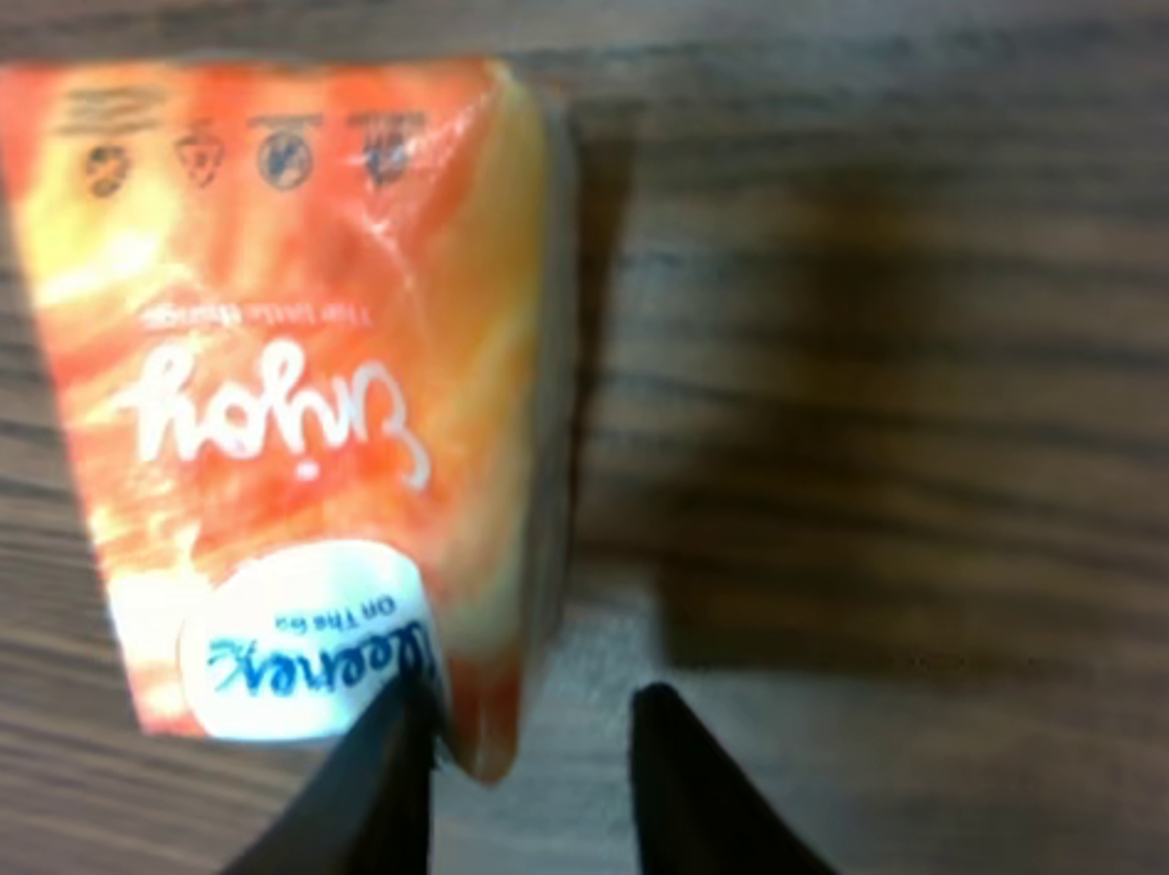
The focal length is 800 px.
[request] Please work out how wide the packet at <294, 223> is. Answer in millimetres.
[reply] 53 mm
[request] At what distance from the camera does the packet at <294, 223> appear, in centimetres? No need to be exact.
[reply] 7 cm
